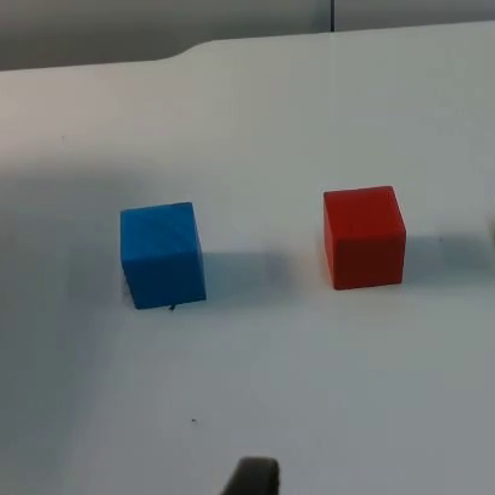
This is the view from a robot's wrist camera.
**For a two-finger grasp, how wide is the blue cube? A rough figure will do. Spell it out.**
Two inches

